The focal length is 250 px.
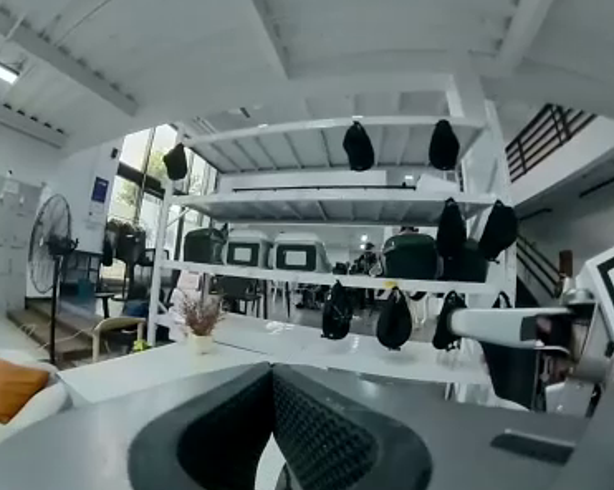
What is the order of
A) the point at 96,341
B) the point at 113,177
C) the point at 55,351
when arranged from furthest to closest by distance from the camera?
the point at 113,177, the point at 55,351, the point at 96,341

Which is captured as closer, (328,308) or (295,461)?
(295,461)

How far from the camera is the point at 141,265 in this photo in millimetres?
2015

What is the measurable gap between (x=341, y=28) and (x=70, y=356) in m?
3.63

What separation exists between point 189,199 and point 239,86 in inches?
57.71

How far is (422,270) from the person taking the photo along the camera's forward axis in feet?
4.12

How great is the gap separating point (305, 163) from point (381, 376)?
1.51 m

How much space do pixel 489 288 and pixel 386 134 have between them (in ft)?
3.21

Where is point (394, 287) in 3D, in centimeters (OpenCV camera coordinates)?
(39.9, 18.9, 111.7)

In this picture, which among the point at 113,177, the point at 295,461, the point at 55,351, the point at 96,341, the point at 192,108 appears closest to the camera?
the point at 295,461

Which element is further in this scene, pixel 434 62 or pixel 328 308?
pixel 434 62

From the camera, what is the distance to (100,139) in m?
2.62

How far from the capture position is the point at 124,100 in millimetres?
2178

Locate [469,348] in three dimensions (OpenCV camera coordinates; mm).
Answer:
(1041, 643, 1420)

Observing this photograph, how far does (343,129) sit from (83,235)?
4.46 meters

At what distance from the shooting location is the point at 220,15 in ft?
4.71

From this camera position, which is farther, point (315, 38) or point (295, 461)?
point (315, 38)

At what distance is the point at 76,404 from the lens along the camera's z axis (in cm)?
44.2

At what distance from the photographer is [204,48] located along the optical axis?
5.744 feet

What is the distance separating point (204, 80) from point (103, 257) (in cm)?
362.3

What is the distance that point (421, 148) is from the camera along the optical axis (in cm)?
150.8

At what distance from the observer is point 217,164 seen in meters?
1.91

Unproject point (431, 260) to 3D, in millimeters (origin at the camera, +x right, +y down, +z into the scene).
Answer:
(642, 80, 1255)
